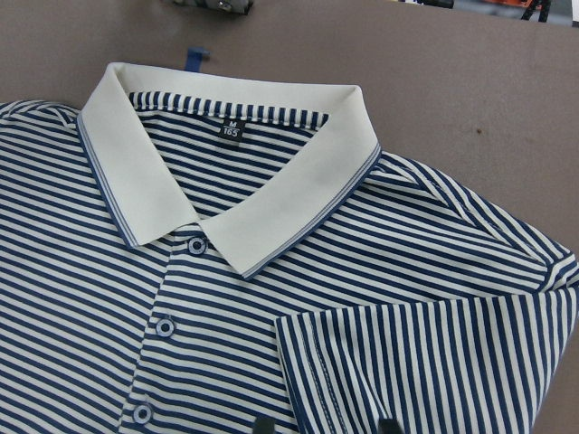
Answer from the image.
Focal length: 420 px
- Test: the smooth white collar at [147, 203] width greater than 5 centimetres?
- yes
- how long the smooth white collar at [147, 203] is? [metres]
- 0.164 metres
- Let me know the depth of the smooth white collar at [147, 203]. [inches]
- 10.0 inches
